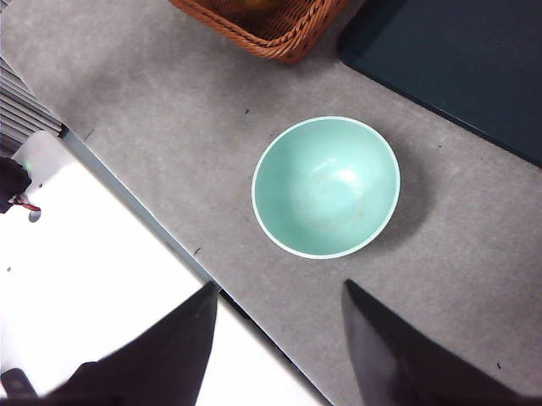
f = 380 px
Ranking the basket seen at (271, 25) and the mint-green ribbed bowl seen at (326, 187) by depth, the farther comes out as the basket.
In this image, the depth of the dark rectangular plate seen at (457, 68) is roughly 0.352m.
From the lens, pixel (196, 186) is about 0.411m away.
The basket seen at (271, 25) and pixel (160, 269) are 0.295m apart.
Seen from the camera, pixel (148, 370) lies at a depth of 0.074m.
